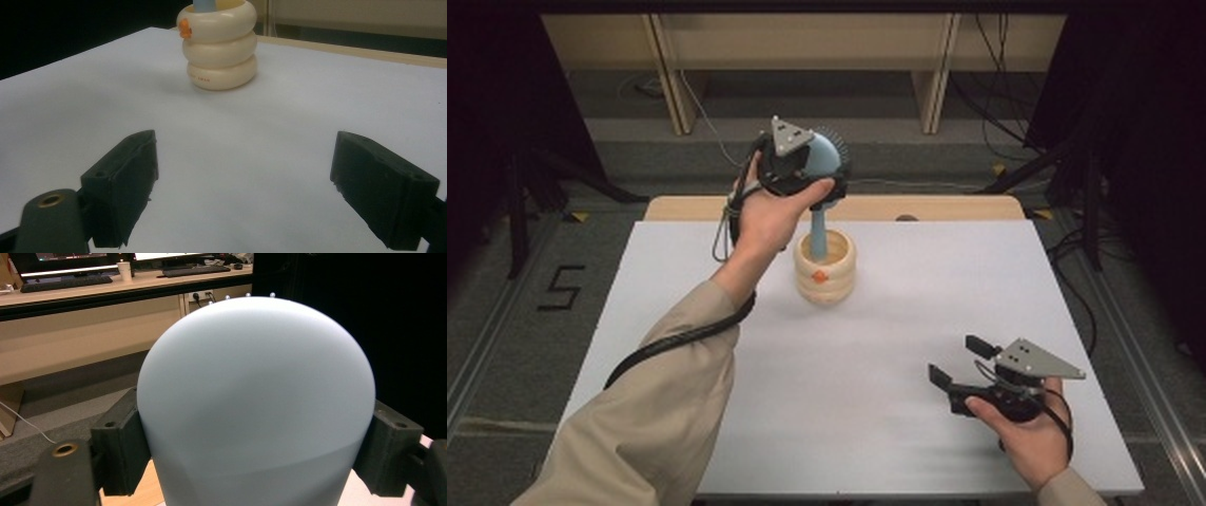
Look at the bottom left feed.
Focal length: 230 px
What's the spatial distance between the spot at pixel [146, 377] and the pale blue brush near [256, 406]? No need to be exact. -> Approx. 4 centimeters
What's the spatial distance between the spot at pixel [83, 358] and the spot at pixel [169, 283]? No need to be exact. -> Approx. 78 centimeters
What's the spatial distance between the spot at pixel [188, 342] and the spot at pixel [375, 484]? No need to be exact. -> Approx. 8 centimeters
What's the spatial distance between the spot at pixel [108, 332] and the spot at pixel [231, 448]? No need to be exact. -> Approx. 150 centimeters
Can you tell how far the pale blue brush near [256, 406] is from the camera? No need to be exact. -> Approx. 7 centimeters
Work out how far the spot at pixel [169, 283] is from the camera's viewpoint. No need to be exact. -> Approx. 96 centimeters
What is the depth value of the spot at pixel [146, 377]? No need to be exact. -> Approx. 7 centimeters
Depth of the spot at pixel [231, 448] from the viewer? No need to be exact. -> Approx. 7 centimeters
